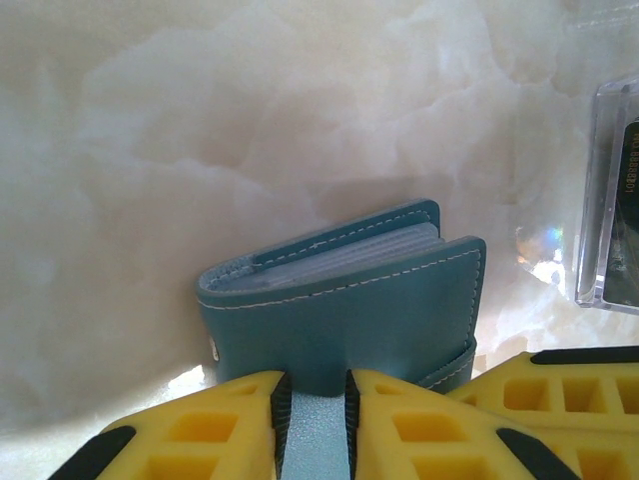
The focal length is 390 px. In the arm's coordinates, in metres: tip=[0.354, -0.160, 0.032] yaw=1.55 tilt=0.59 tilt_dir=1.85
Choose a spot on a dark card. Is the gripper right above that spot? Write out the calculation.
Dark card: pixel (628, 221)
Going straight down, the gripper lands at: (316, 386)
Error right in the image ≈ 0.160 m
Error up in the image ≈ 0.022 m
Image right, in the arm's axes = (cos(yaw), sin(yaw)) = (cos(1.55), sin(1.55)) = (0.021, 1.000)
Image up, in the arm's axes = (-sin(yaw), cos(yaw)) = (-1.000, 0.021)
Move = error right × image right + error up × image up = 0.160 × (0.021, 1.000) + 0.022 × (-1.000, 0.021) = (-0.019, 0.160) m
Goal = tip + move = (0.354, -0.160) + (-0.019, 0.160) = (0.335, 0.000) m
Length of the move = √((-0.019)² + 0.160²) = 0.161 m
Lined up (within 0.02 m)? 0.161 ≥ 0.02, so no
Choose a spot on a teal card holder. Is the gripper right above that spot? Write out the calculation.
Teal card holder: pixel (369, 311)
Going straight down, the gripper lands at: (316, 386)
Error right in the image ≈ 0.014 m
Error up in the image ≈ 0.018 m
Image right, in the arm's axes = (cos(yaw), sin(yaw)) = (cos(1.55), sin(1.55)) = (0.021, 1.000)
Image up, in the arm's axes = (-sin(yaw), cos(yaw)) = (-1.000, 0.021)
Move = error right × image right + error up × image up = 0.014 × (0.021, 1.000) + 0.018 × (-1.000, 0.021) = (-0.018, 0.014) m
Goal = tip + move = (0.354, -0.160) + (-0.018, 0.014) = (0.336, -0.146) m
Length of the move = √((-0.018)² + 0.014²) = 0.023 m
Lined up (within 0.02 m)? 0.023 ≥ 0.02, so no
